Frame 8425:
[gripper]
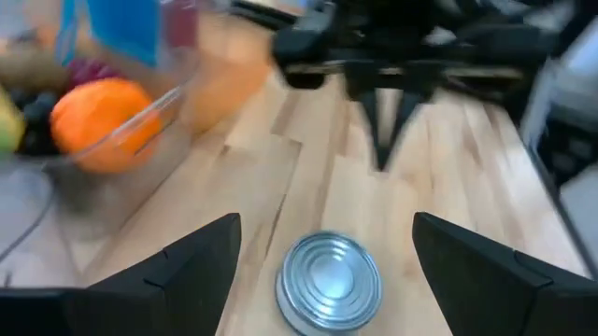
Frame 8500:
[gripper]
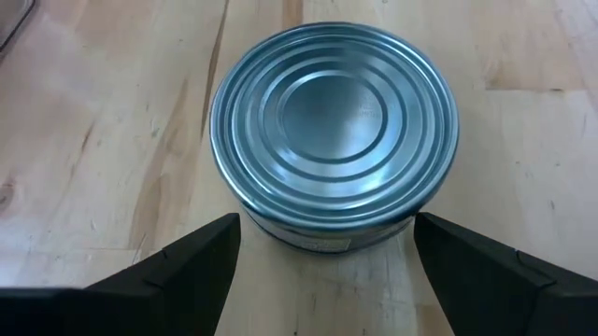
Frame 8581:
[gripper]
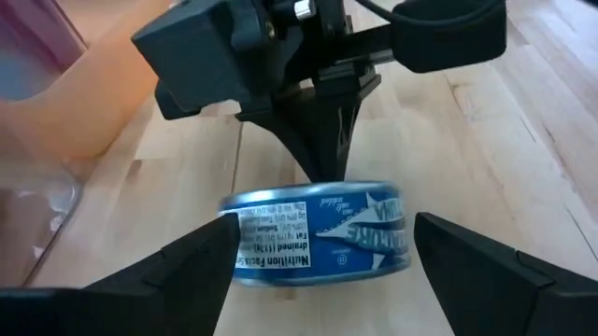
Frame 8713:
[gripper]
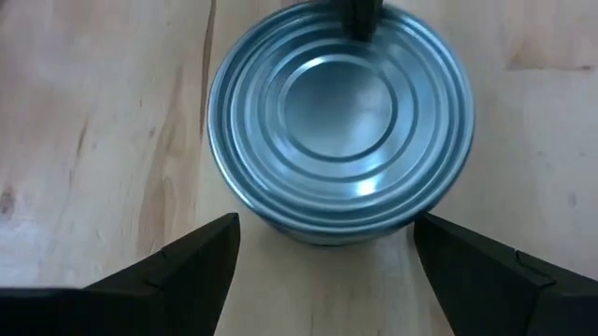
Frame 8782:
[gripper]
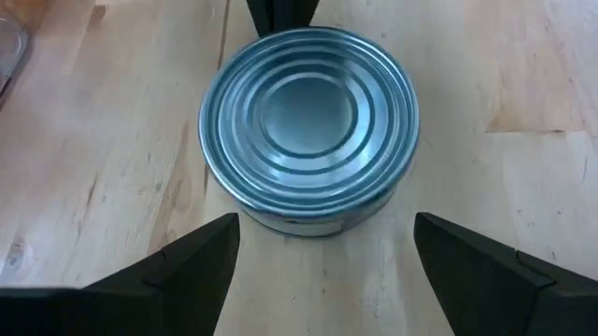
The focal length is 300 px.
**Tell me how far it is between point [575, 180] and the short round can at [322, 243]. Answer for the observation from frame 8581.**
191 millimeters

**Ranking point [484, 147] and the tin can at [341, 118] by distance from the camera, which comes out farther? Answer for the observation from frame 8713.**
point [484, 147]

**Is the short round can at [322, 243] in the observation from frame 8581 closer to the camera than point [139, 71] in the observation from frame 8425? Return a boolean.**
true

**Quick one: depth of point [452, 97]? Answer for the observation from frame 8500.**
97 millimeters

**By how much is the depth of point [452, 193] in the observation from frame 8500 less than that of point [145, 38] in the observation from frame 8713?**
26 millimeters

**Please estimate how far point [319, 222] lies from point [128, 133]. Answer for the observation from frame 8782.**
112 millimeters

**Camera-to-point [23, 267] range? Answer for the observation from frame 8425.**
220 millimeters

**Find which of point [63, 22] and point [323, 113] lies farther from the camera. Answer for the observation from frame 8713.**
point [63, 22]

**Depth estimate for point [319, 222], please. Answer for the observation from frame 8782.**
95 millimeters

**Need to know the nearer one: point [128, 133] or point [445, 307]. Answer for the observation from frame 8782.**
point [445, 307]

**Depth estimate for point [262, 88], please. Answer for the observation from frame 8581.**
102 millimeters

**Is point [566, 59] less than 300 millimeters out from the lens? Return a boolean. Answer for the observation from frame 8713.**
true

